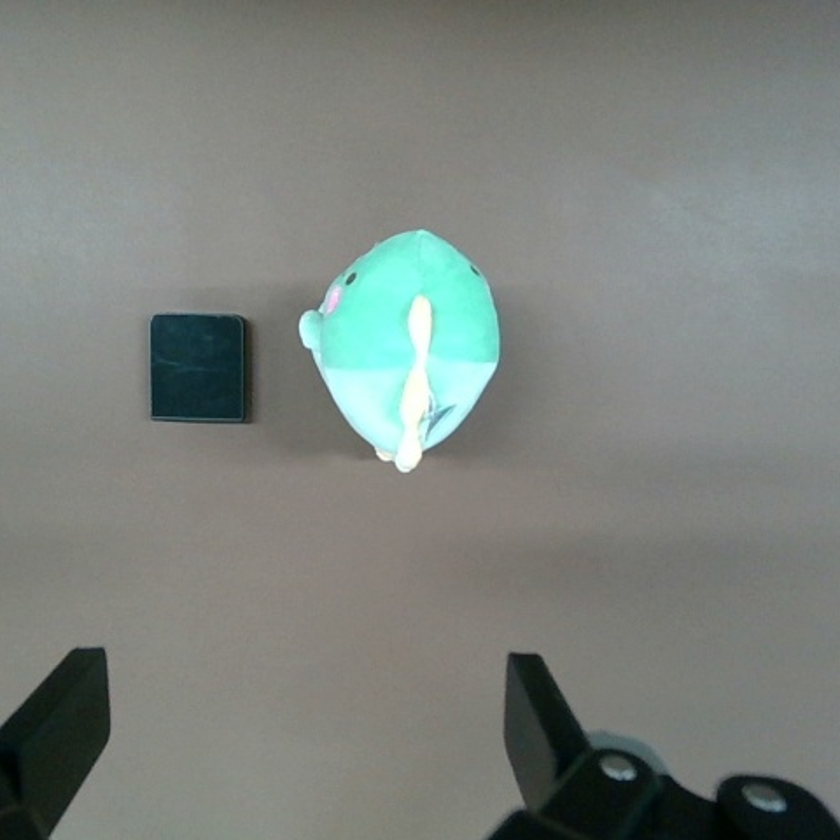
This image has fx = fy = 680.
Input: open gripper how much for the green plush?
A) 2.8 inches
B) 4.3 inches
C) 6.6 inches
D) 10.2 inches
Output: B
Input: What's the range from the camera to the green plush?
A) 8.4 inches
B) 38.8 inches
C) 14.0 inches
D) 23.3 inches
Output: C
